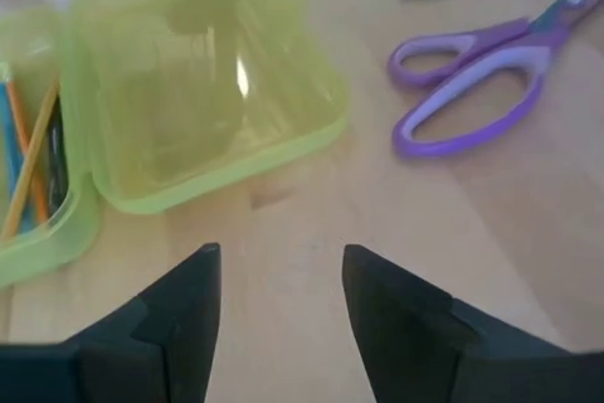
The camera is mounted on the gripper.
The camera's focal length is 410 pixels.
If the pencil seen at column 44, row 111 slides right in the image, does the sideways gap between it and the purple-handled scissors seen at column 517, row 44 get smaller?
yes
If the pencil seen at column 44, row 111 and the purple-handled scissors seen at column 517, row 44 were swept rightward together in the camera's view, which of the pencil seen at column 44, row 111 or the purple-handled scissors seen at column 517, row 44 would be at the back, liable to be bumped from behind?
the pencil
Turn the image a quarter turn anticlockwise: which of the purple-handled scissors seen at column 517, row 44 or the pencil seen at column 44, row 111 is then nearer the right-hand edge?
the pencil
